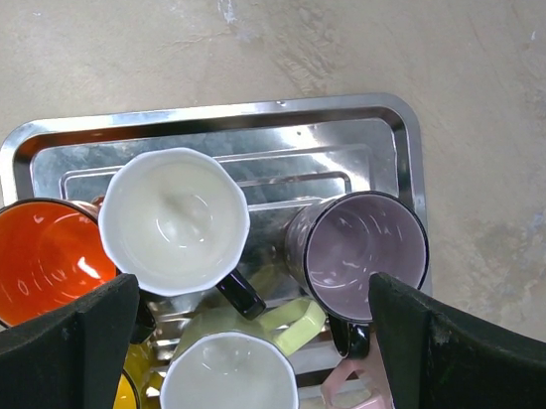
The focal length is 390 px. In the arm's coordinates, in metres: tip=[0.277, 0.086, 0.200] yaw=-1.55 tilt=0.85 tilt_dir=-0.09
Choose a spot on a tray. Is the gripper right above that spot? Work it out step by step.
Tray: pixel (299, 153)
Spot straight below the gripper: (237, 259)
Error right in the picture: about 0.063 m
Error up in the picture: about 0.081 m
Picture right, in the arm's axes = (cos(yaw), sin(yaw)) = (cos(-1.55), sin(-1.55)) = (0.021, -1.000)
Picture up, in the arm's axes = (-sin(yaw), cos(yaw)) = (1.000, 0.021)
Move = error right * picture right + error up * picture up = 0.063 * (0.021, -1.000) + 0.081 * (1.000, 0.021) = (0.082, -0.061) m
Goal = tip + move = (0.277, 0.086) + (0.082, -0.061) = (0.359, 0.025) m
Distance to move = sqrt(0.082^2 + (-0.061)^2) = 0.102 m
Lined up (within 0.02 m)? 0.102 >= 0.02, so no
